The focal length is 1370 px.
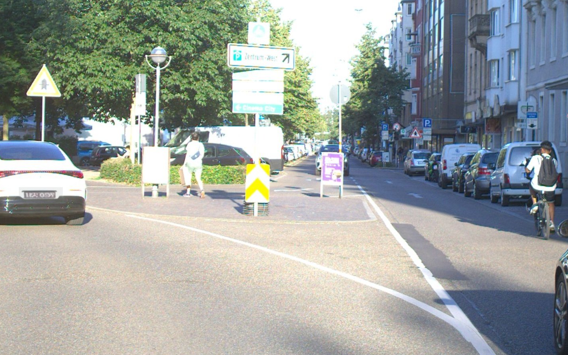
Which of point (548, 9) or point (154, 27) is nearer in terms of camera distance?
point (154, 27)

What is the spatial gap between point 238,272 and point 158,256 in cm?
249

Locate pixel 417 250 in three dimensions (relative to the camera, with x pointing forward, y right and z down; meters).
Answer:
(20.33, 1.98, 1.07)

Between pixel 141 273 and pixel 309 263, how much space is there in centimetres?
249

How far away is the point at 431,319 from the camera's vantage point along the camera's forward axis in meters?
12.1

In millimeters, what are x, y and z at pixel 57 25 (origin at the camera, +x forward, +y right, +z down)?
(49453, -8166, -5445)

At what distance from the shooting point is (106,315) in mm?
12355

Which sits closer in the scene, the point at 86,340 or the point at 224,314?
the point at 86,340

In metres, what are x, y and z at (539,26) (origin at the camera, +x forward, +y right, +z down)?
(64.14, 11.97, -7.02)

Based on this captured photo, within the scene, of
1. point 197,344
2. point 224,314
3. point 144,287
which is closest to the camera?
point 197,344

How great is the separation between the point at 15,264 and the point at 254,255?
3.41m

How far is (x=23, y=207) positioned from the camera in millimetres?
21994

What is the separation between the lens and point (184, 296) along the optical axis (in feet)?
45.1

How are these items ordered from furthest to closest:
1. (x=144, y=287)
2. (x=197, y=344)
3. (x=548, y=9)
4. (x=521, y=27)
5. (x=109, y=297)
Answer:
1. (x=521, y=27)
2. (x=548, y=9)
3. (x=144, y=287)
4. (x=109, y=297)
5. (x=197, y=344)

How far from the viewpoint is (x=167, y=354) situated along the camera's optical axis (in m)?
10.1

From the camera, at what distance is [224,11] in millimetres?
51218

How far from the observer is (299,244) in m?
20.9

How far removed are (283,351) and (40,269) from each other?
6968 mm

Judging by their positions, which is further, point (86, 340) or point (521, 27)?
point (521, 27)

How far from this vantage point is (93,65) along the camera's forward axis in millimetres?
49200

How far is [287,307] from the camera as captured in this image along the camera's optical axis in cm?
1297

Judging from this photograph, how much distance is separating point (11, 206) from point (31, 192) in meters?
0.40

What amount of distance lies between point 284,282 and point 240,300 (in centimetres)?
197
